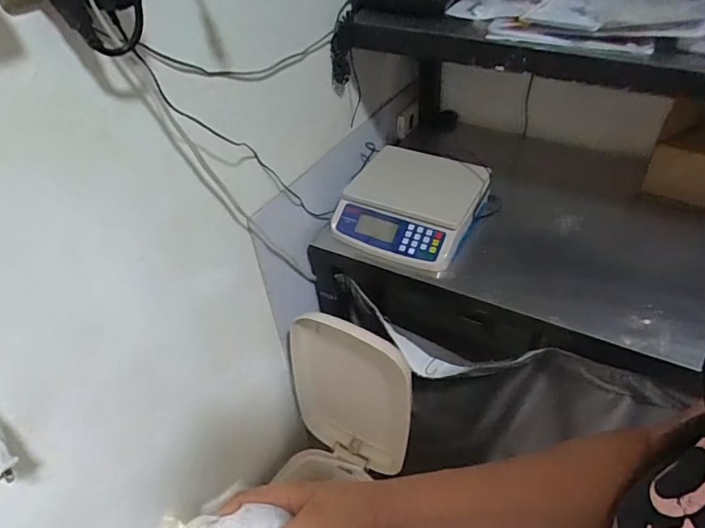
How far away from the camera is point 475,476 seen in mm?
370

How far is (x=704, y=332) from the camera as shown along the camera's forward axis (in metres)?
0.63

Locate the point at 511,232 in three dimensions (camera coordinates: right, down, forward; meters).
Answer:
(0.273, -0.055, 0.815)

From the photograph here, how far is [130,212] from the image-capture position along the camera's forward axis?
558mm

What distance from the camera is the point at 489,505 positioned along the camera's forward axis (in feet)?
1.16

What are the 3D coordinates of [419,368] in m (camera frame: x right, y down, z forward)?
(0.117, 0.183, 0.841)

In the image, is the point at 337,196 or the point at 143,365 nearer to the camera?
the point at 143,365

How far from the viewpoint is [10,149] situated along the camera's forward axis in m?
0.44

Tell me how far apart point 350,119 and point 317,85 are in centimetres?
12.1

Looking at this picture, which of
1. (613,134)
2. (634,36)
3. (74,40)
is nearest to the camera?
(74,40)

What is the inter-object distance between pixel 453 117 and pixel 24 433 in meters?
0.93

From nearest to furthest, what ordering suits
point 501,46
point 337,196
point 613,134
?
1. point 501,46
2. point 337,196
3. point 613,134

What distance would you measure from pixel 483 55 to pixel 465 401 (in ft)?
2.13

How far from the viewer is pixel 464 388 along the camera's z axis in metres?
0.97

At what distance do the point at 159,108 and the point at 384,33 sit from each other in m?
0.35

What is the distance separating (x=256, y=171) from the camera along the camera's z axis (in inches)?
27.92

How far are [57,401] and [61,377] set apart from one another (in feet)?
0.09

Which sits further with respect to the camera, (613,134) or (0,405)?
(613,134)

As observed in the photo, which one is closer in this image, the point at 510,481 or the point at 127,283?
the point at 510,481

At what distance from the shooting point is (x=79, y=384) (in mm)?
571

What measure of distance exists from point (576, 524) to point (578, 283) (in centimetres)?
45.8

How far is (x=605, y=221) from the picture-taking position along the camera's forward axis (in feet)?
2.73

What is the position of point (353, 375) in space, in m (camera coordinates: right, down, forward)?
(0.004, 0.200, 0.877)
